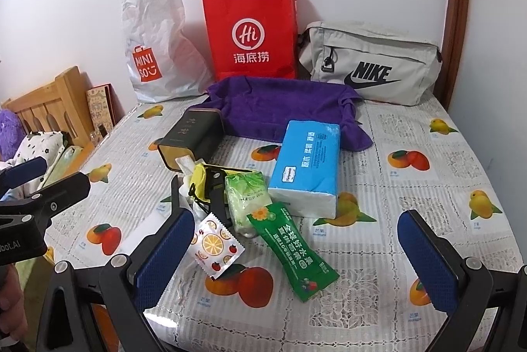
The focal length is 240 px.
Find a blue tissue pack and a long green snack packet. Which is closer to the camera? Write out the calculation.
Blue tissue pack: at (303, 181), depth ≈ 30.3 cm
Long green snack packet: at (309, 274), depth ≈ 25.0 cm
Compare the depths: 25.0 < 30.3
Closer to the camera: long green snack packet
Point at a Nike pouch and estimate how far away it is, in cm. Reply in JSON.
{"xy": [387, 66], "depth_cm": 53.0}
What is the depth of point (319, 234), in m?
0.30
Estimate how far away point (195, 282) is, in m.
0.24
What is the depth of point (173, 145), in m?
0.36
